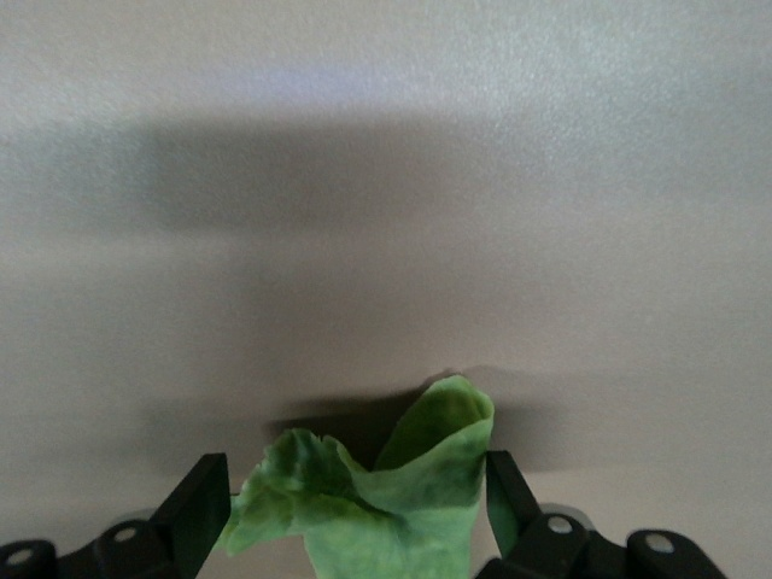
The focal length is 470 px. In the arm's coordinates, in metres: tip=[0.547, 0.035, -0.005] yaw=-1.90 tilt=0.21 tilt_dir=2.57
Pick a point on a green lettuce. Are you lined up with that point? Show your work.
Green lettuce: at (380, 499)
Spot straight below the gripper: (358, 461)
Error right in the picture ≈ 0.009 m
Error up in the picture ≈ 0.008 m, ignoring height (the point only appears below the landing spot because of the viewpoint)
Picture right, in the arm's axes = (cos(yaw), sin(yaw)) = (cos(-1.90), sin(-1.90)) = (-0.323, -0.946)
Picture up, in the arm's axes = (-sin(yaw), cos(yaw)) = (0.946, -0.323)
Move = error right × picture right + error up × picture up = 0.009 × (-0.323, -0.946) + 0.008 × (0.946, -0.323) = (0.005, -0.011) m
Target = tip + move = (0.547, 0.035) + (0.005, -0.011) = (0.552, 0.024) m
Length of the move = √(0.005² + (-0.011)²) = 0.012 m
Lined up (within 0.02 m)? 0.012 < 0.02, so yes
